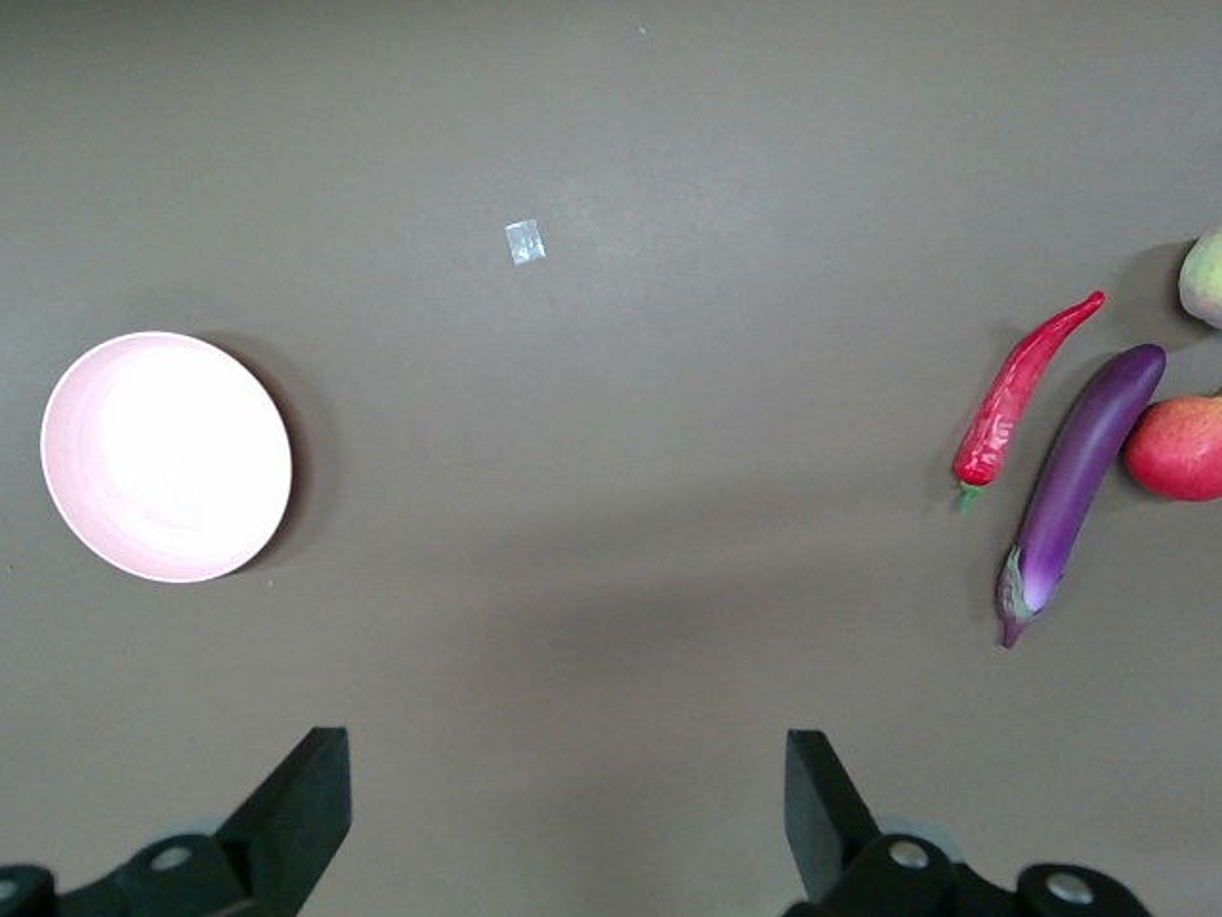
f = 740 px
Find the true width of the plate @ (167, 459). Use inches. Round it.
About 8 in
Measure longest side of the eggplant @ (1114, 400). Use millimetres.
About 225 mm
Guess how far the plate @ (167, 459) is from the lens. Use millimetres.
About 588 mm
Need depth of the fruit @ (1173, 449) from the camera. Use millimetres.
About 524 mm
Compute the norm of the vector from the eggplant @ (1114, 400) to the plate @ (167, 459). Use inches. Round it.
About 28 in
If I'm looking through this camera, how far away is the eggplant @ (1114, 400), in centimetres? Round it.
About 52 cm
